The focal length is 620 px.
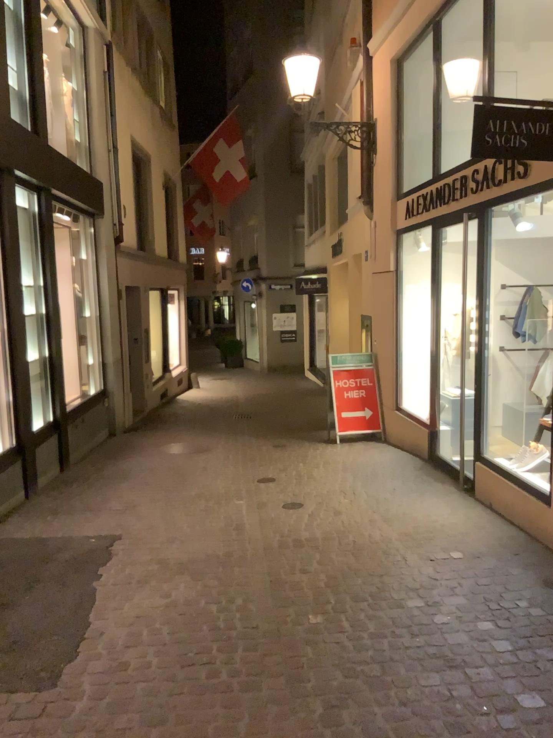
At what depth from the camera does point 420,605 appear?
3363mm

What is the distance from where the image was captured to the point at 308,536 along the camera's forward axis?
14.9ft

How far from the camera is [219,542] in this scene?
444 cm

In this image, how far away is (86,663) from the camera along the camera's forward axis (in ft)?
9.45

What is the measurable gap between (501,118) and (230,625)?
3.16 meters

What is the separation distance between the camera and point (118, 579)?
381 cm

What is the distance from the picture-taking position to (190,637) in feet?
10.2

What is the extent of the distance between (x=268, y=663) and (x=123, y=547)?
181cm

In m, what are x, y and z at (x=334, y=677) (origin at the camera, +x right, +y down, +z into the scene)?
(0.26, 1.40, 2.73)

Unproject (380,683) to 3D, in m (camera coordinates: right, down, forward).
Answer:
(0.45, 1.40, 2.67)

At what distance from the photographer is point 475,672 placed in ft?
8.93

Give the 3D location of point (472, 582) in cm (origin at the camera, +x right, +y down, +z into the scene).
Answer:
(116, 130, 362)

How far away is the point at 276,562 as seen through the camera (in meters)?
4.06

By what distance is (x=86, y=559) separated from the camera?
4160mm
